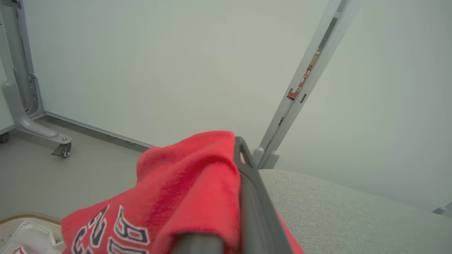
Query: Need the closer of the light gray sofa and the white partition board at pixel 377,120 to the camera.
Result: the light gray sofa
